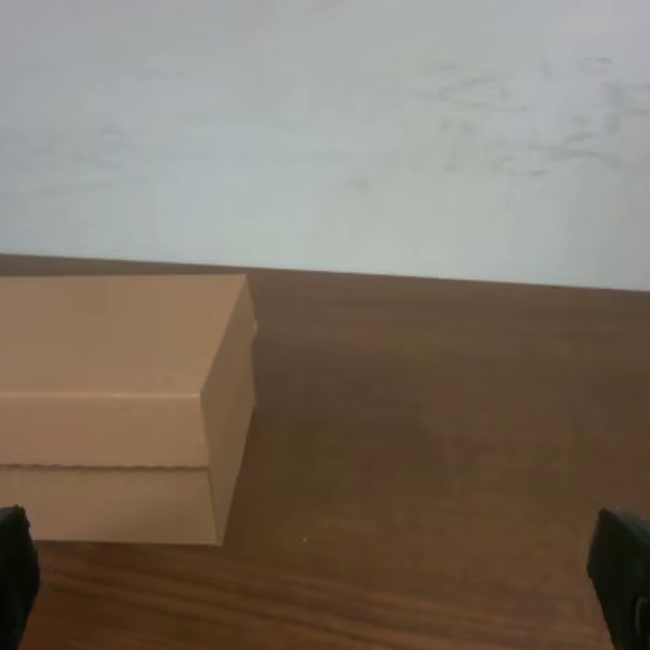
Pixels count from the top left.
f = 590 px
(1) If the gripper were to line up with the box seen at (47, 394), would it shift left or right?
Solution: My answer: left.
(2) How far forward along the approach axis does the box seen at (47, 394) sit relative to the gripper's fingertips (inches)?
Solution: Approx. 6.1 inches.
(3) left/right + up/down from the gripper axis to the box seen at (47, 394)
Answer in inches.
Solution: Shift 4.8 inches to the left and 2.7 inches down.
